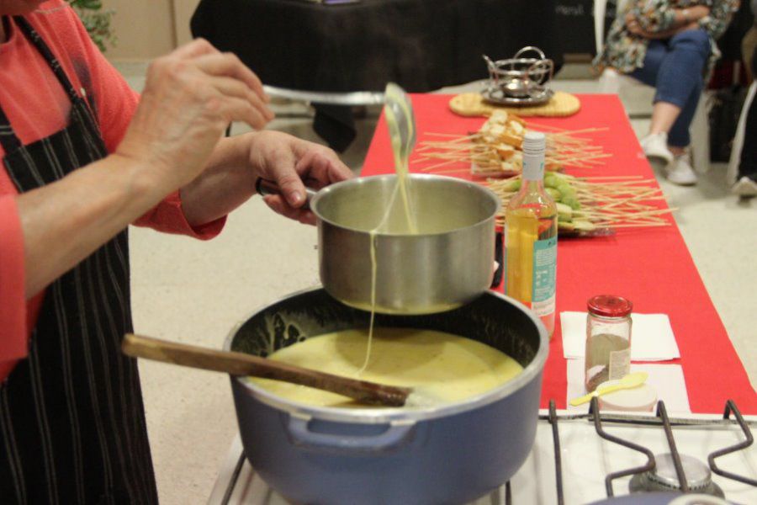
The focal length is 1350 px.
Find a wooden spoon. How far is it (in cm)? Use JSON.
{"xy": [262, 369], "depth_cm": 135.6}
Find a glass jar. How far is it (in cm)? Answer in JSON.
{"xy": [607, 340], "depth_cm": 170.4}
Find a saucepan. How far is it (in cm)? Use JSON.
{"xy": [403, 252], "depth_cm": 139.6}
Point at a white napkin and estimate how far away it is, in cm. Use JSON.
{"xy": [656, 380], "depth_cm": 171.7}
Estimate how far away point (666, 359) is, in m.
1.766
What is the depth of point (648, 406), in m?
1.584
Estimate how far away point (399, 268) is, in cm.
140.4
